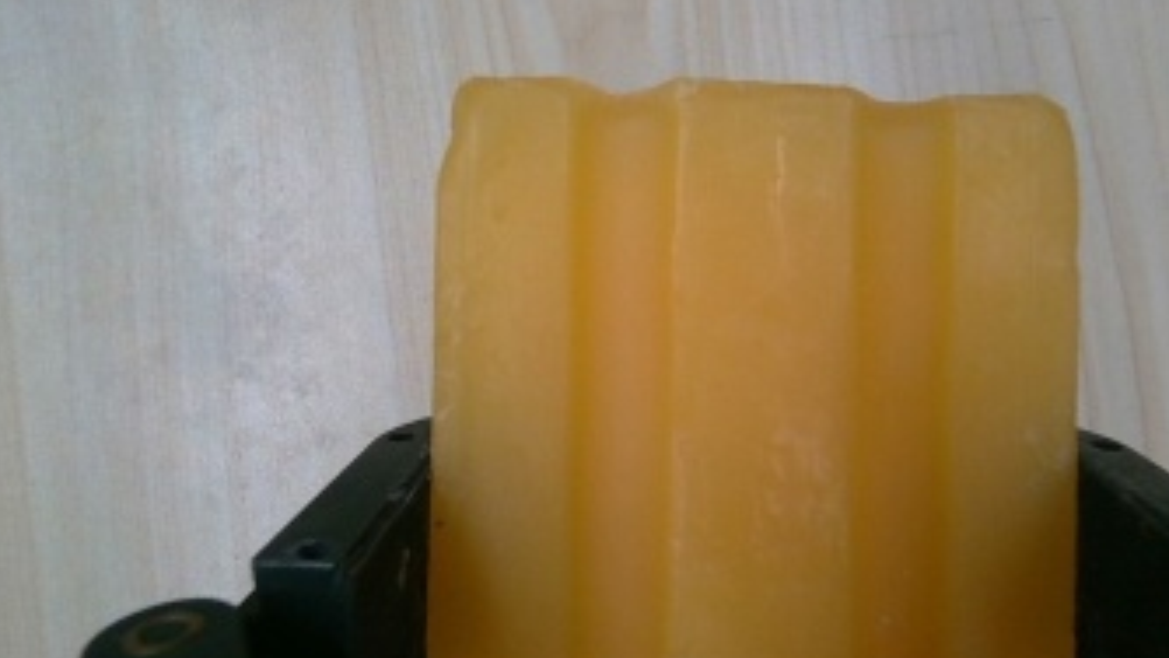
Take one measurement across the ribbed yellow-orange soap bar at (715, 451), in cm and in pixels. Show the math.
True span ≈ 6.7 cm
Edge pixels: (432, 448), (1076, 456)
Span in pixels = sqrt((1076 - 432)^2 + (456 - 448)^2) = 644 px
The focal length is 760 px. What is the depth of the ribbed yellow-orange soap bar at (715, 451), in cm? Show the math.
Distance = focal length * true span / span in pixels = 760 * 6.7 / 644 = 7.9 cm
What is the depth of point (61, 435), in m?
0.171
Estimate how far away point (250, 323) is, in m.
0.176
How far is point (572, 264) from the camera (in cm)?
7.9
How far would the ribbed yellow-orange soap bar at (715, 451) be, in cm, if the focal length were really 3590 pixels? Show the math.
Distance = focal length * true span / span in pixels = 3590 * 6.7 / 644 = 37.3 cm
